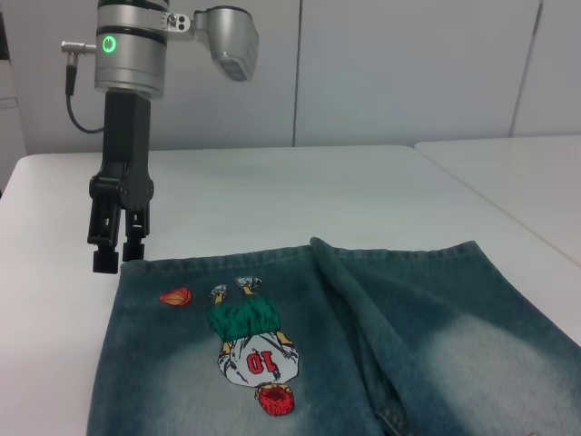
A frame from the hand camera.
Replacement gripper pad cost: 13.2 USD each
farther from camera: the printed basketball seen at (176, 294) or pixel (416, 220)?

Pixel (416, 220)

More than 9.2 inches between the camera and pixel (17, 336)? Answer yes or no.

Yes

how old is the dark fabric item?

Can't tell its age from the photo.

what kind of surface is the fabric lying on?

a plain white tabletop

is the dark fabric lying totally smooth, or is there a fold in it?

It's spread out mostly flat, with a raised fold running down the middle.

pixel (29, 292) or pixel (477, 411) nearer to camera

Pixel (477, 411)

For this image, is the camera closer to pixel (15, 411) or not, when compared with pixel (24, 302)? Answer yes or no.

Yes

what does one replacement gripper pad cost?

13.2 USD

